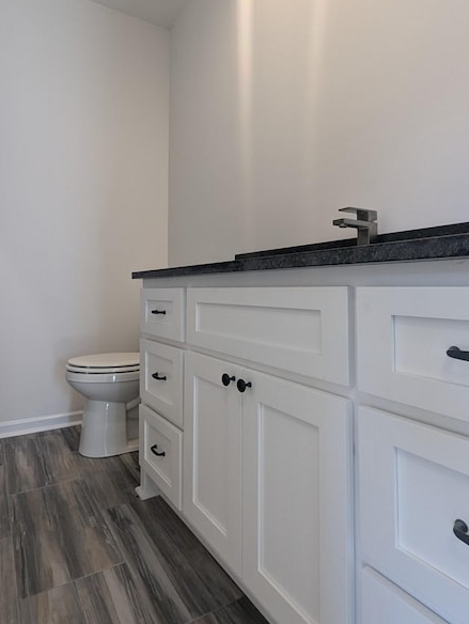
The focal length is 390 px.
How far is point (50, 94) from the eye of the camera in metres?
2.03

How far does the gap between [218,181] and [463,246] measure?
1.60 meters

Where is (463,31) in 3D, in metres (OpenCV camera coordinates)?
(0.58, -0.72, 0.98)

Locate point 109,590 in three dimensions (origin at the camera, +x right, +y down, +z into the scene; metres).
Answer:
(-0.34, 0.73, 1.09)

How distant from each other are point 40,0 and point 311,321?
2484 millimetres

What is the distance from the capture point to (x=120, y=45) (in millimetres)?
2236

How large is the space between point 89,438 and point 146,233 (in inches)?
48.6

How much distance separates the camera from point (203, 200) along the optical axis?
81.9 inches

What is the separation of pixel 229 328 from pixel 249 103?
1.21 meters

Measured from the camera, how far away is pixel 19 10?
75.0 inches

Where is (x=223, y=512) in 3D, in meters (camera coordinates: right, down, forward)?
(-0.03, 0.49, 1.03)

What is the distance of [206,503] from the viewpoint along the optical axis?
3.61 feet

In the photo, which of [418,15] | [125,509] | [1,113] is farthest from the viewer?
[1,113]

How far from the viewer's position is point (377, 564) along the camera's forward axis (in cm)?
66

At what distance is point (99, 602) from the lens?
1.05 m

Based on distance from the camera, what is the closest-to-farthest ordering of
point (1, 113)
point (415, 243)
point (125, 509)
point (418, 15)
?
point (415, 243), point (418, 15), point (125, 509), point (1, 113)

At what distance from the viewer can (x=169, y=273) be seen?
4.08 ft

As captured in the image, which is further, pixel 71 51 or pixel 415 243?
pixel 71 51

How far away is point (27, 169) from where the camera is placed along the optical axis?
78.5 inches

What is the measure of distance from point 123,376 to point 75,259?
848 mm

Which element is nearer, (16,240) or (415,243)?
(415,243)

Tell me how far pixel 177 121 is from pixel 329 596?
2.37 m

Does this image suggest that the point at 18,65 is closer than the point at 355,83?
No
